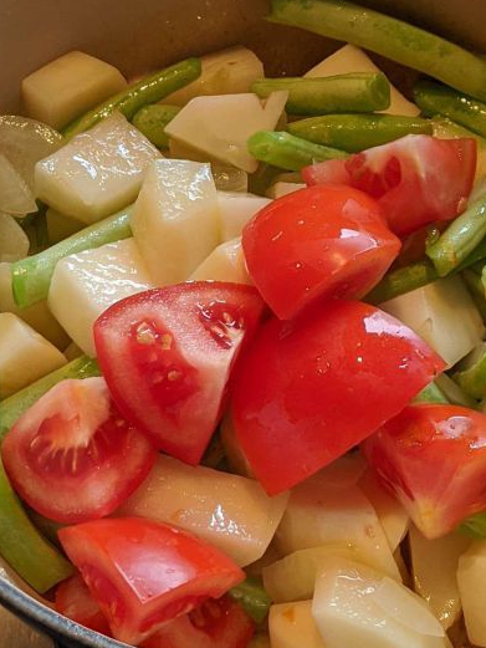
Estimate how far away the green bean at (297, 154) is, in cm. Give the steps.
Opposite edges: (262, 131), (344, 158)
Physical size ~ 2.4 cm
Apparent size = sqrt((344 - 262)**2 + (158 - 131)**2) = 86 px
Focal length ~ 1120 px
Distance from the camera = focal length * physical size / apparent size = 1120 * 2.4 / 86 = 31.3 cm
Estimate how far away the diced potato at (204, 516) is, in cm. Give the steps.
Opposite edges: (145, 478), (274, 536)
Physical size ~ 3.4 cm
Apparent size = sqrt((274 - 145)**2 + (536 - 478)**2) = 141 px
Distance from the camera = focal length * physical size / apparent size = 1120 * 3.4 / 141 = 27.0 cm
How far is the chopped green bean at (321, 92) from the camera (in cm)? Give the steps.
Opposite edges: (252, 91), (390, 84)
Physical size ~ 4.0 cm
Apparent size = sqrt((390 - 252)**2 + (91 - 84)**2) = 138 px
Distance from the camera = focal length * physical size / apparent size = 1120 * 4.0 / 138 = 32.5 cm
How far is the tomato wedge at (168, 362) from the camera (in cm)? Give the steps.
Opposite edges: (187, 282), (187, 463)
Physical size ~ 4.3 cm
Apparent size = 463 - 282 = 181 px
Distance from the camera = focal length * physical size / apparent size = 1120 * 4.3 / 181 = 26.6 cm
